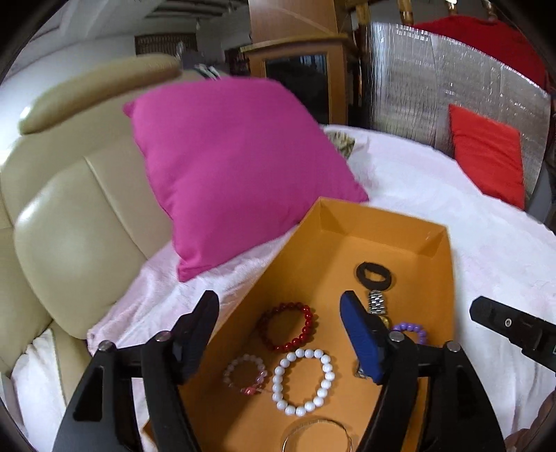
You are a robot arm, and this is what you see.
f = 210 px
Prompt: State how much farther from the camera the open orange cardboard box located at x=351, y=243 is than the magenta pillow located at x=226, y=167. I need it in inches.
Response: 1.7

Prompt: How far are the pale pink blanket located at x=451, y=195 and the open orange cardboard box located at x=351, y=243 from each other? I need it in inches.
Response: 13.7

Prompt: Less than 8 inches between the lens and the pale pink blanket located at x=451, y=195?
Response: no

